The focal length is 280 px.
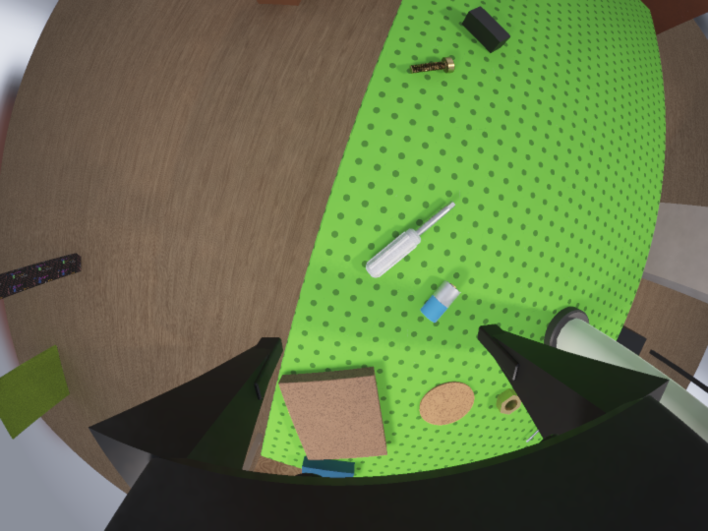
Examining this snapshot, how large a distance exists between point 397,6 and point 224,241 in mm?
1440

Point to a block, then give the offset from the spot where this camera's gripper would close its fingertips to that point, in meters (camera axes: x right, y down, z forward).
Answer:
(485, 29), offset (0.161, -0.342, 0.130)

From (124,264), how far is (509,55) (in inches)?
74.22

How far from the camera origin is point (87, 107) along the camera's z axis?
1038mm

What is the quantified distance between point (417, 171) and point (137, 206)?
5.076ft

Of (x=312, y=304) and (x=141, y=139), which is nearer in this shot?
(x=312, y=304)

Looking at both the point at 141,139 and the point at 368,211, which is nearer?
the point at 368,211

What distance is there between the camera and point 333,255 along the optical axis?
343 millimetres

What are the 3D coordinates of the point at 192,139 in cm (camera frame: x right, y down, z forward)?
(-79.1, -61.8, 109.6)

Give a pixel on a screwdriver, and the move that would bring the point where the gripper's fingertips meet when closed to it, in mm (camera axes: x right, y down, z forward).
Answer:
(402, 245), offset (44, -54, 206)

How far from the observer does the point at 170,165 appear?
1125 millimetres

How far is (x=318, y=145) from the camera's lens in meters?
1.093

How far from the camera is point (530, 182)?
31.1cm

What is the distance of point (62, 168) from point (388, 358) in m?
2.483

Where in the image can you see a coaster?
(446, 403)

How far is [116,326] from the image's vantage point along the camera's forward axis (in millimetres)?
1346

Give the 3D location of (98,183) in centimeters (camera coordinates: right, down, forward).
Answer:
(-159.2, -51.2, 115.0)

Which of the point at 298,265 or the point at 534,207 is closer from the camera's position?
the point at 534,207

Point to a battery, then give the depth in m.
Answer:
[440, 301], 0.324 m

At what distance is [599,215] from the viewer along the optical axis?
12.29 inches

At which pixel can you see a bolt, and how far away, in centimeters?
[443,66], 27.2 centimeters

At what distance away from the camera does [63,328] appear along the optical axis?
4.640 ft

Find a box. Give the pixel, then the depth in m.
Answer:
(335, 413), 0.367 m
